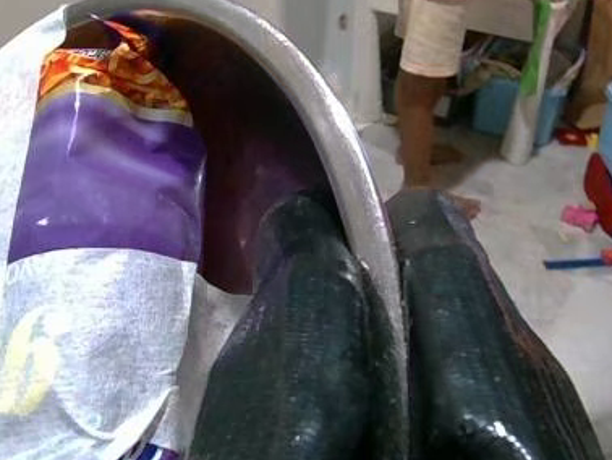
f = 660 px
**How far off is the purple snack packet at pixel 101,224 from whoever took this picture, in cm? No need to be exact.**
About 11cm

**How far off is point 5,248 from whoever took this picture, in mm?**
About 108mm

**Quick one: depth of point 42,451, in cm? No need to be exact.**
About 9cm

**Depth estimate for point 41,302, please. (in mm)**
About 102mm

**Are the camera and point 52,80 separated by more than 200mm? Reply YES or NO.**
NO

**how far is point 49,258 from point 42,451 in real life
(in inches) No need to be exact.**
About 1in

